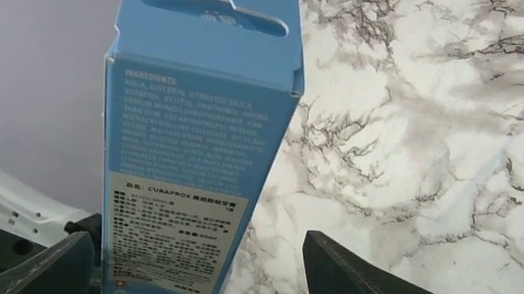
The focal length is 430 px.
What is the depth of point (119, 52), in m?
0.08
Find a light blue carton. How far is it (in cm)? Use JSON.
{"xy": [204, 60], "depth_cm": 7.8}
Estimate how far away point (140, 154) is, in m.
0.10
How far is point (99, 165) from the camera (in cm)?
76.5
